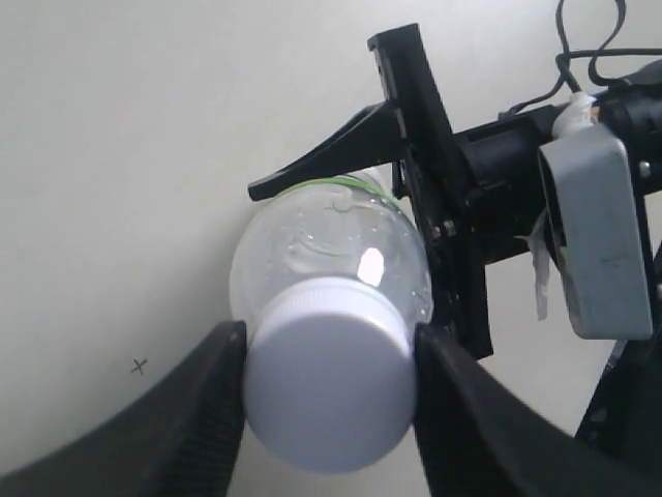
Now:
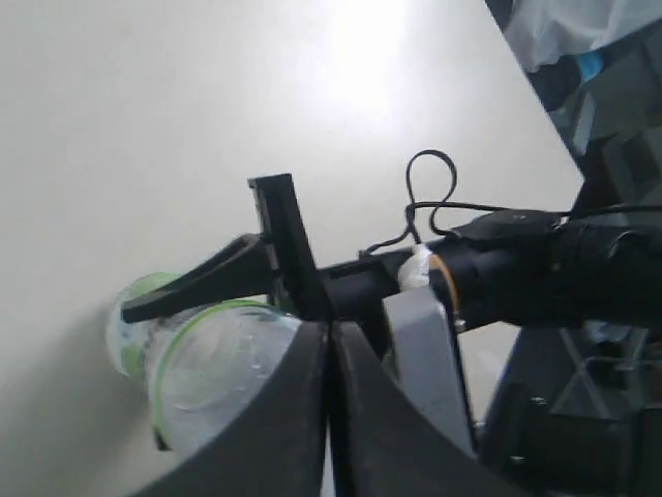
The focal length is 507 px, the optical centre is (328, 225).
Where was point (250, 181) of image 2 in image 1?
[371, 41]
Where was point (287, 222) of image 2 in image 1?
[414, 81]
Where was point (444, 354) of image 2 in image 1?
[623, 203]
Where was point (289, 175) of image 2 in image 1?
[415, 25]
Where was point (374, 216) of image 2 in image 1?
[505, 88]
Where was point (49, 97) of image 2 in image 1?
out of view
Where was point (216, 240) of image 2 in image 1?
[335, 128]
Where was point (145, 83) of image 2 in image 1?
out of view
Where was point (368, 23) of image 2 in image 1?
out of view
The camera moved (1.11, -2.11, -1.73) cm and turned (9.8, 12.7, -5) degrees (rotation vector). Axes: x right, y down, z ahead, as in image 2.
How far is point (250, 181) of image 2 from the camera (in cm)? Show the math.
In image 1: (371, 41)
Lens distortion: small
Corrected for the turn = (371, 41) rotated by (-9.8, -12.7, 5) degrees = (270, 133)
Parallax in y = 133 - 181 = -48 px
Pixels from centre = 133 - 225 = -92 px
Depth = (focal length * move down - pixels from centre * move ahead) / parallax = (507 * (-2.11) - (-92) * (-1.73)) / (-48) = (-1069.77 - 159.16) / (-48) = -1228.93 / (-48) = 25.6 cm
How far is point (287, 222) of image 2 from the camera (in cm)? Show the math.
In image 1: (414, 81)
Lens distortion: small
Corrected for the turn = (414, 81) rotated by (-9.8, -12.7, 5) degrees = (308, 176)
Parallax in y = 176 - 222 = -46 px
Pixels from centre = 176 - 225 = -49 px
Depth = (focal length * move down - pixels from centre * move ahead) / parallax = (507 * (-2.11) - (-49) * (-1.73)) / (-46) = (-1069.77 - 84.77) / (-46) = -1154.54 / (-46) = 25.1 cm
